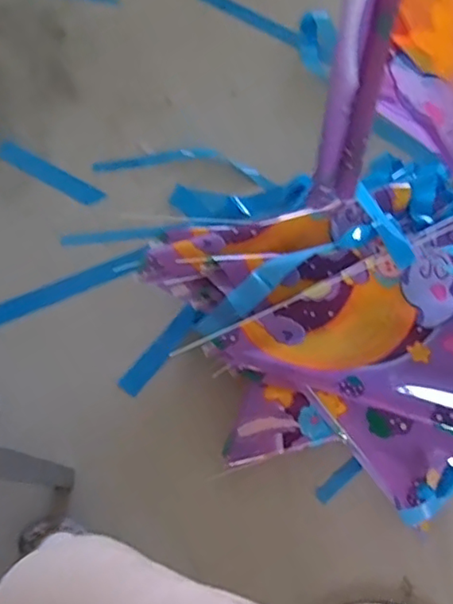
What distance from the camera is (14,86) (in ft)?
3.81

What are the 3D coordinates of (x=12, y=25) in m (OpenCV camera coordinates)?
(-0.446, -0.575, 1.219)

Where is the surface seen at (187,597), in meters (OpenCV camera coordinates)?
(-0.028, 0.213, 0.430)

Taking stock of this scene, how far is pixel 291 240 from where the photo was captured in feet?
3.09

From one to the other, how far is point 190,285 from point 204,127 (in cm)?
40.9

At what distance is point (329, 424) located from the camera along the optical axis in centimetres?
89.9

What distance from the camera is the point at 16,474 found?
0.88m

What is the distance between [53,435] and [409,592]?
58.2 centimetres

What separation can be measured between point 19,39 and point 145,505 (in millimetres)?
950

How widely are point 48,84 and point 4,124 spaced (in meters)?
0.12

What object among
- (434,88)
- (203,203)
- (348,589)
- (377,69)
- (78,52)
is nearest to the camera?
(377,69)

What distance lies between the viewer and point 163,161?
1130 mm

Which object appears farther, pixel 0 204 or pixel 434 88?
pixel 0 204

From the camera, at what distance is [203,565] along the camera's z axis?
0.91m

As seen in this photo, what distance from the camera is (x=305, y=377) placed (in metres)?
0.87

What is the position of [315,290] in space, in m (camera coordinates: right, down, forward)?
(0.140, -0.018, 0.916)

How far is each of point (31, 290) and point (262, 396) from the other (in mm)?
446

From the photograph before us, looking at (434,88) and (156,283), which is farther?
(156,283)

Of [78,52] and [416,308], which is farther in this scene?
[78,52]

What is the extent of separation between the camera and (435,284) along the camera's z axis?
94.4cm

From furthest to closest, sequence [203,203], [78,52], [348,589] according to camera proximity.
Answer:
[78,52] > [203,203] > [348,589]

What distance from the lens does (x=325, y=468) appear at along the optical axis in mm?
961

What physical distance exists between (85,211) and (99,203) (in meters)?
0.03
